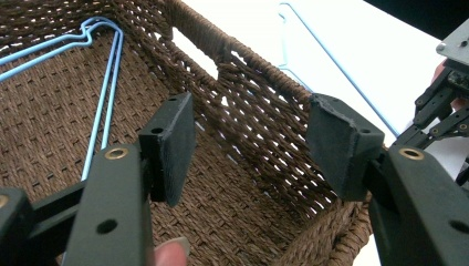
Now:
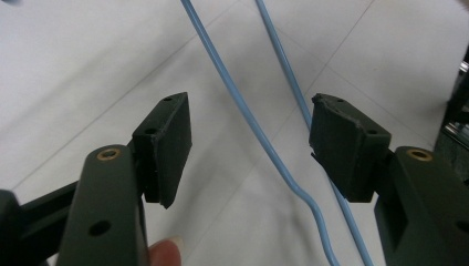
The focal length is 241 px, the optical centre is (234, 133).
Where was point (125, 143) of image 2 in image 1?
hidden
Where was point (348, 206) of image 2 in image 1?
hidden
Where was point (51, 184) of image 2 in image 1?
hidden
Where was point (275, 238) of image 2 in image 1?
hidden
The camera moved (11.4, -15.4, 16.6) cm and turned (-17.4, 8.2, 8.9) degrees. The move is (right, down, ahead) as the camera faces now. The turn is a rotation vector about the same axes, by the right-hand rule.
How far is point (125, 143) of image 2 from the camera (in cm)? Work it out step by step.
Match in image 1: hidden, so can't triangulate
Depth ≈ 14.2 cm
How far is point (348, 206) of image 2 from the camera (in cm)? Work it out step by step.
Match in image 1: hidden, so can't triangulate
Depth ≈ 15.7 cm
